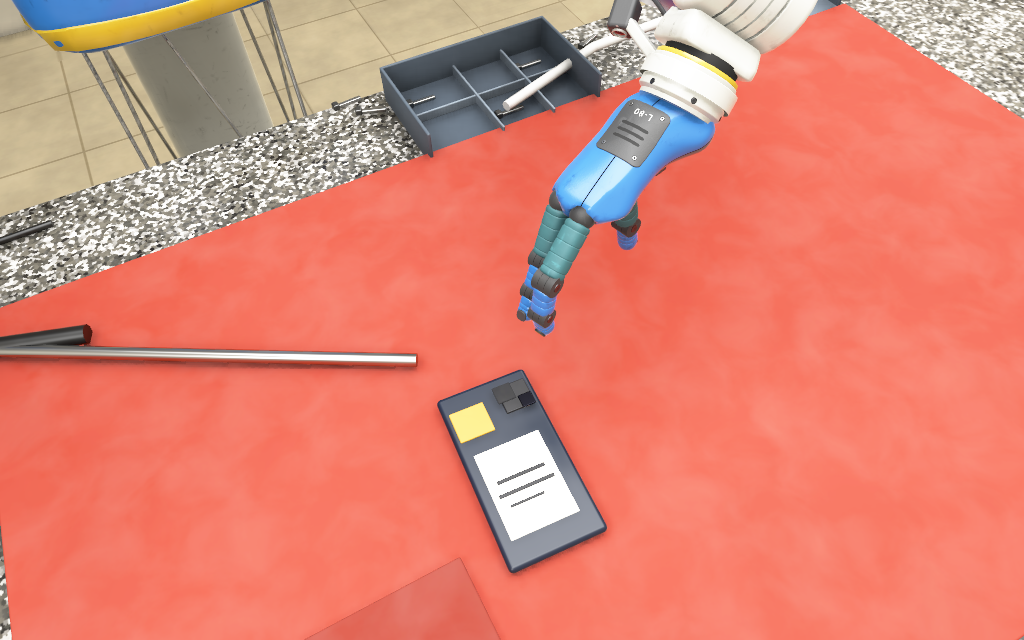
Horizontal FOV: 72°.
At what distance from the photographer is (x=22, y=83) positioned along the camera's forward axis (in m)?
2.113

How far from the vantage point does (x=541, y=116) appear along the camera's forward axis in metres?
0.815

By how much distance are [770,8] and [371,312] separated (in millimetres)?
407

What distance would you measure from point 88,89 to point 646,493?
2.212 meters

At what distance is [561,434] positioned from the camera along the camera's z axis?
0.574m

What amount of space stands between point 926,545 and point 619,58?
653mm

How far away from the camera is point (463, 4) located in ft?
7.602

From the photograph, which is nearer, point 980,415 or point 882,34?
point 980,415

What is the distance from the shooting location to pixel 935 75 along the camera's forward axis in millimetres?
844

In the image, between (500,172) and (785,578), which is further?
(500,172)

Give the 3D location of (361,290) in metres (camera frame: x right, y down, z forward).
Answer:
(-0.142, -0.028, 0.668)

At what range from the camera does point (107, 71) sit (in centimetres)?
214.0

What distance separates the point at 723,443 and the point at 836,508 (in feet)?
0.305

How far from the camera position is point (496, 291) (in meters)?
0.664

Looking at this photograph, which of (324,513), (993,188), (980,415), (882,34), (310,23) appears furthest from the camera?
(310,23)

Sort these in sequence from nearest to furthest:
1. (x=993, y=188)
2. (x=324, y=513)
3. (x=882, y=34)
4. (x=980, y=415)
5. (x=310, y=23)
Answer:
(x=324, y=513) < (x=980, y=415) < (x=993, y=188) < (x=882, y=34) < (x=310, y=23)

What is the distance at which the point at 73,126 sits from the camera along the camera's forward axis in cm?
198.7

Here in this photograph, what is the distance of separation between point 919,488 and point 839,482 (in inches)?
2.34

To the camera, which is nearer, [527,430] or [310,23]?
[527,430]

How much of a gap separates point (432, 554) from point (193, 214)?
0.464m

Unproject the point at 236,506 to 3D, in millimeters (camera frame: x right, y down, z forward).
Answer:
(-212, 144, 544)

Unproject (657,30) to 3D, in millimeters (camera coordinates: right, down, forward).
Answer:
(96, -191, 465)

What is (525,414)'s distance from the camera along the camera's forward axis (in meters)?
0.577
